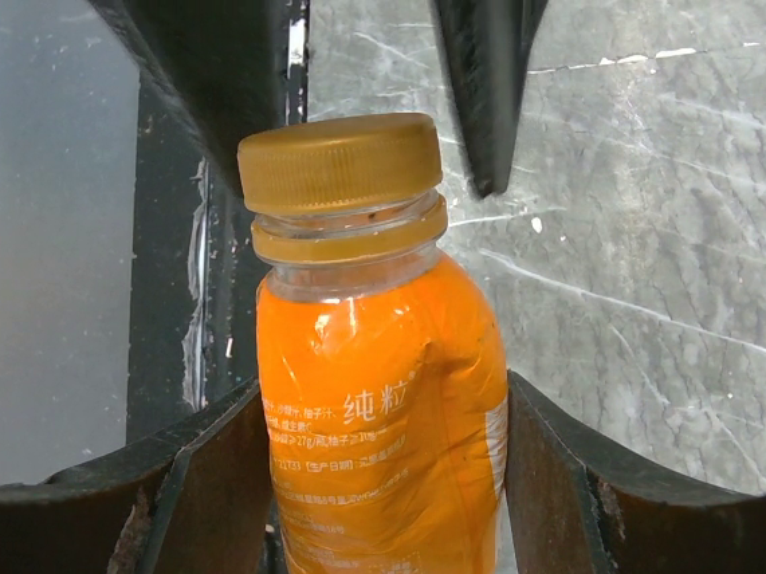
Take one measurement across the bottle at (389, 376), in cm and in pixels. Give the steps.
Real size ~ 5.2 cm
Opposite edges: (262, 392), (505, 362)
Apparent size = sqrt((505 - 262)**2 + (392 - 362)**2) = 245 px
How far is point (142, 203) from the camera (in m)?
0.34
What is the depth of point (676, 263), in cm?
25.7
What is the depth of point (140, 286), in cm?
33.2
